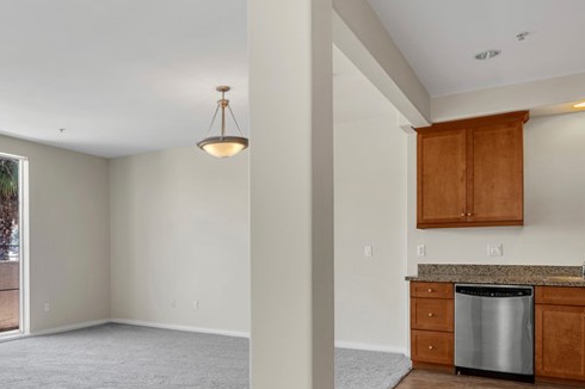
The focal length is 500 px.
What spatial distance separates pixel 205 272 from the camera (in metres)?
6.86

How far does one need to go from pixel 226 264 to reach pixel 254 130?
481cm

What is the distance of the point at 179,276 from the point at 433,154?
381 cm

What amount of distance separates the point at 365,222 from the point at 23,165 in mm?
4450

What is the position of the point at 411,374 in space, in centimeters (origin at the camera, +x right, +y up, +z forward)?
(105, -168, 468)

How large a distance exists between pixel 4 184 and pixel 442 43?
5283mm

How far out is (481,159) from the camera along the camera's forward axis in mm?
5047

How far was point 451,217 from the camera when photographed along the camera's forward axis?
5094 millimetres

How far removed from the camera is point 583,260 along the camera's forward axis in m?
4.90

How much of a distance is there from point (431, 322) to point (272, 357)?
3.15 metres

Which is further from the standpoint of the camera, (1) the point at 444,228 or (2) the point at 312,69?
(1) the point at 444,228

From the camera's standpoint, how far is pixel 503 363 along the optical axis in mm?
4556

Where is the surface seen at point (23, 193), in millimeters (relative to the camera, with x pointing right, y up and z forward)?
(-3608, 4, 6174)

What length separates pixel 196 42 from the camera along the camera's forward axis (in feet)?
11.9

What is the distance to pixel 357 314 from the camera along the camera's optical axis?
5.80m

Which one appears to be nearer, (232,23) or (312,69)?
(312,69)

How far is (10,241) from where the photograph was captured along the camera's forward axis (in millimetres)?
6042

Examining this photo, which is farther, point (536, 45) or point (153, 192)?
point (153, 192)

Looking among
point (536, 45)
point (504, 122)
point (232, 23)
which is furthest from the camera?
point (504, 122)

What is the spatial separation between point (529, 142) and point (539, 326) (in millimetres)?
1731

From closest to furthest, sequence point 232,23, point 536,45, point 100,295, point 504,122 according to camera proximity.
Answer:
point 232,23
point 536,45
point 504,122
point 100,295

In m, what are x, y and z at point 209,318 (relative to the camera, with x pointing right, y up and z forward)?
(-1.20, -1.76, 6.76)

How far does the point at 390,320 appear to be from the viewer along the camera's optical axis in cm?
565
